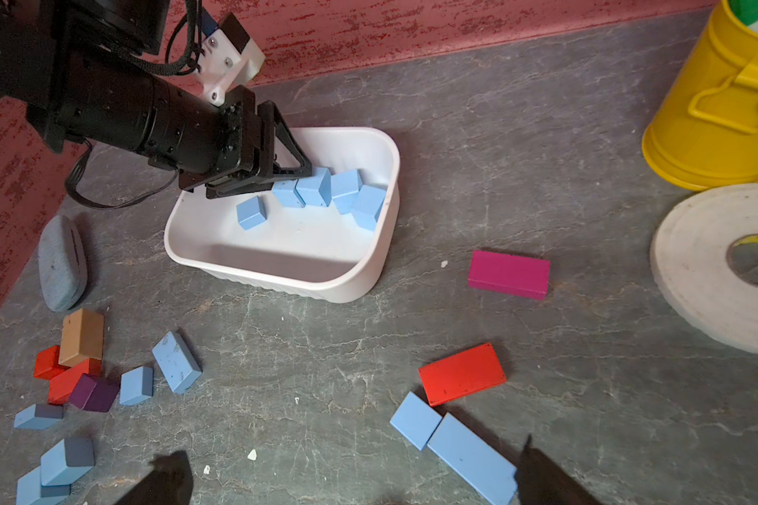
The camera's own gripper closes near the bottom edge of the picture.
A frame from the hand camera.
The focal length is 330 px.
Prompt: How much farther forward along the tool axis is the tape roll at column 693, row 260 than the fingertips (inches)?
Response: 7

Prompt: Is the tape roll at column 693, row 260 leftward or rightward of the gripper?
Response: right

